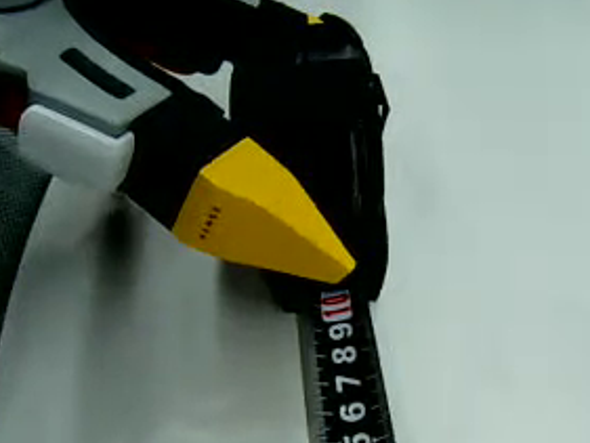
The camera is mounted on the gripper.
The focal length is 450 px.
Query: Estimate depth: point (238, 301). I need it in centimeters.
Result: ~17.6 cm
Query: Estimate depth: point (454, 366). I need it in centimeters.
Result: ~13.8 cm
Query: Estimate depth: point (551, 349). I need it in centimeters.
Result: ~13.3 cm
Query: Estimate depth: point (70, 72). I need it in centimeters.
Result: ~11.5 cm
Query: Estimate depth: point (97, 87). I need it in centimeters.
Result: ~11.6 cm
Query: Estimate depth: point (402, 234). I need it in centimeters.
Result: ~18.5 cm
